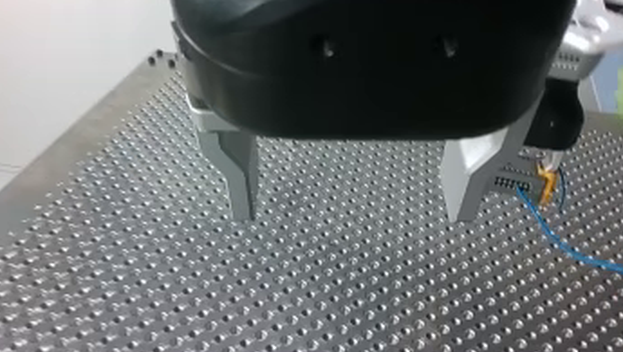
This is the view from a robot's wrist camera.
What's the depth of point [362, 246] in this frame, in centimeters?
51.5 cm.
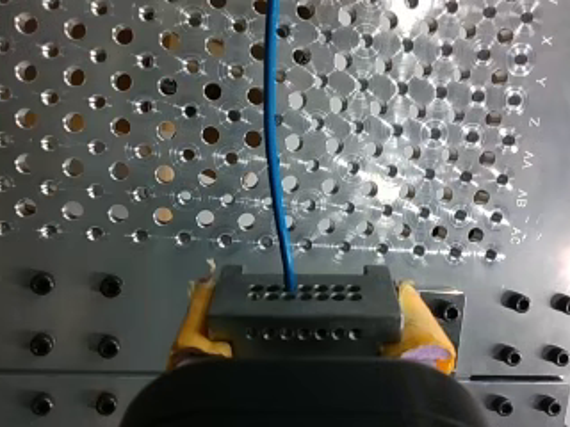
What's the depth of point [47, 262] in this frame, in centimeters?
25.3 cm.
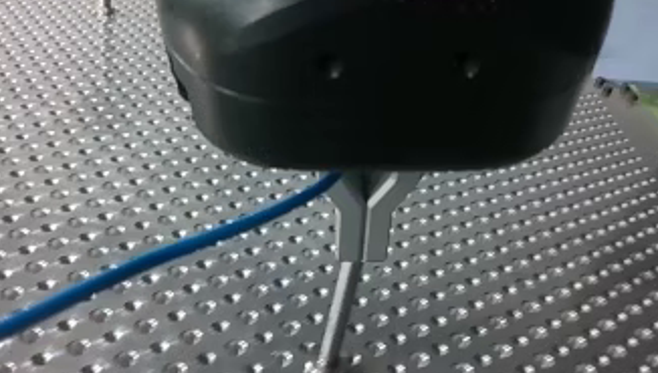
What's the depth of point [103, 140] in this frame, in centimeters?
39.6 cm.
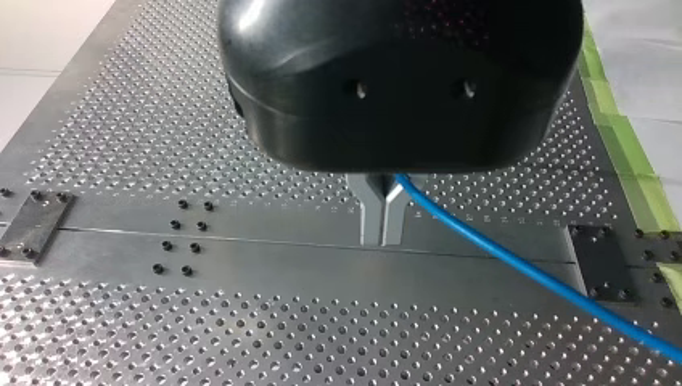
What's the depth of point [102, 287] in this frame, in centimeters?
50.4 cm.
